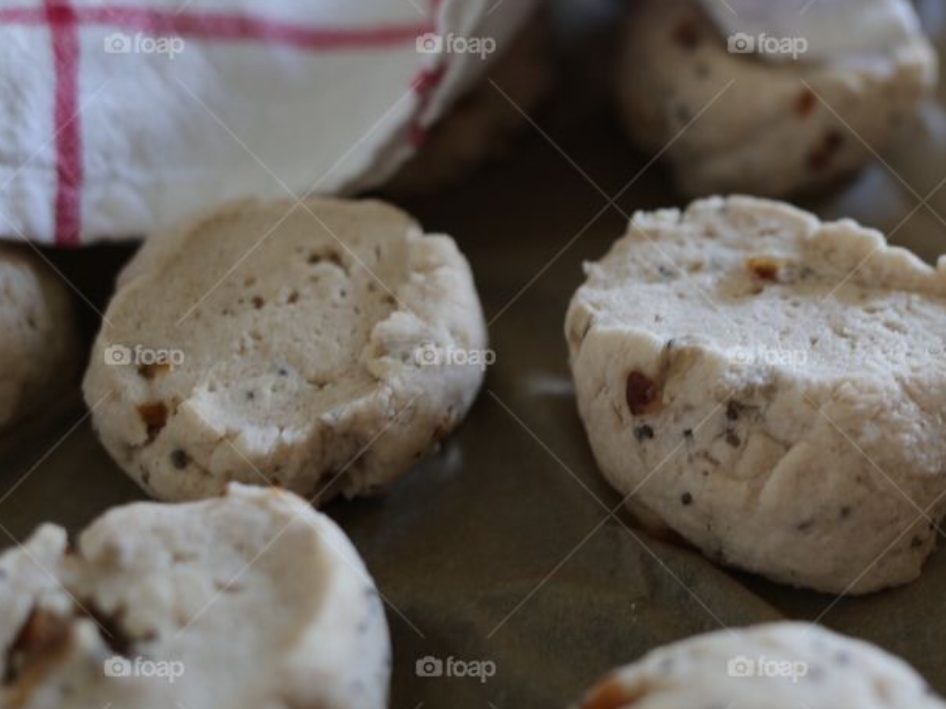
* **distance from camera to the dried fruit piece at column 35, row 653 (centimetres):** 23.6
